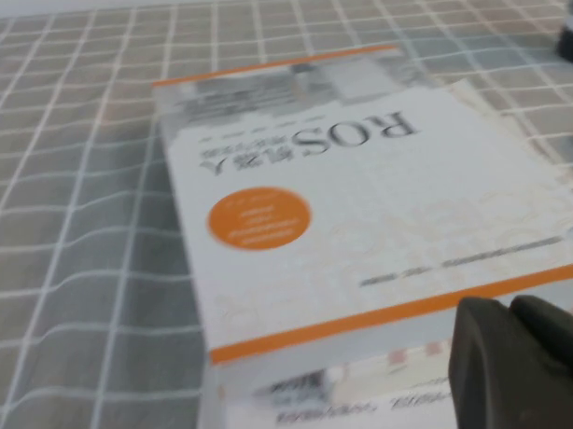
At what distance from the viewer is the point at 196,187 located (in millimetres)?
306

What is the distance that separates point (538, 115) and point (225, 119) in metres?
0.248

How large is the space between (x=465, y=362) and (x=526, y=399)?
3.2 centimetres

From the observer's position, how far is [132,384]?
10.57 inches

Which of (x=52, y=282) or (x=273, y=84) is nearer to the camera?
(x=52, y=282)

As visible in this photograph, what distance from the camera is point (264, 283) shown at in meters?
0.246

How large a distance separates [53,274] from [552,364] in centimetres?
30.8

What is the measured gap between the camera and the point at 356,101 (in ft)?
1.202

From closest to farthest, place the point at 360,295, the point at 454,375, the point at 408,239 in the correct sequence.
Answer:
the point at 454,375 → the point at 360,295 → the point at 408,239

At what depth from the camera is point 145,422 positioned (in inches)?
9.98

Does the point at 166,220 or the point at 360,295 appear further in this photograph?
the point at 166,220

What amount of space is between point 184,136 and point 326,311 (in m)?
0.166

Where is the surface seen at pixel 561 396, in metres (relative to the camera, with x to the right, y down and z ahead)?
(0.037, 0.024, 0.076)

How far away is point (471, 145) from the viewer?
318 mm

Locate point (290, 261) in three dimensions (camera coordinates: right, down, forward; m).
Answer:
(0.002, 0.021, 0.255)

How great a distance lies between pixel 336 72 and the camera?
403mm

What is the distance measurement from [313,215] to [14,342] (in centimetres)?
17.2

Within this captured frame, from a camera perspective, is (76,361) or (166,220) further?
(166,220)

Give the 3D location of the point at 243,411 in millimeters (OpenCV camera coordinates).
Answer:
(-18, 84, 240)

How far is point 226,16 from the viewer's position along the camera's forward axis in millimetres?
667

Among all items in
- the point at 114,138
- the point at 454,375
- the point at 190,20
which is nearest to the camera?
the point at 454,375

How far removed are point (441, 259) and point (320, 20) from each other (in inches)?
17.98

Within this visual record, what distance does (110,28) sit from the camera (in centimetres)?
65.8
